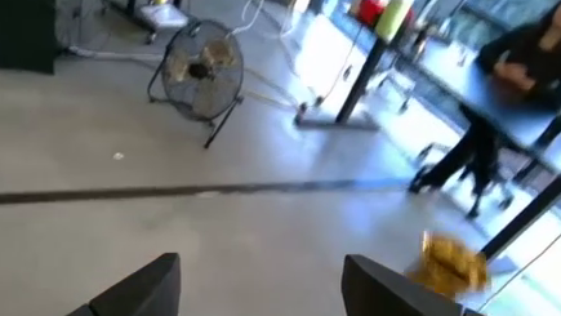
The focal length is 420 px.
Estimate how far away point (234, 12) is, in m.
4.189
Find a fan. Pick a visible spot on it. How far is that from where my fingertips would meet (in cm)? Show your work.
Where the fingertips would meet: pixel (260, 271), depth ≈ 11.0 cm
Fan: pixel (199, 71), depth ≈ 232.1 cm
Ahead = object depth − fingertip depth = 232.1 − 11.0 = 221.1 cm
Right of the fingertips ≈ -13.6 cm
Down from the fingertips ≈ -72.7 cm
Straight-line distance = √(ahead² + right² + down²) = √(221.1² + (-13.6)² + (-72.7)²) = 233.1 cm
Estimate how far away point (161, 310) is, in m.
0.084
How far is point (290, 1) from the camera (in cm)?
480.7
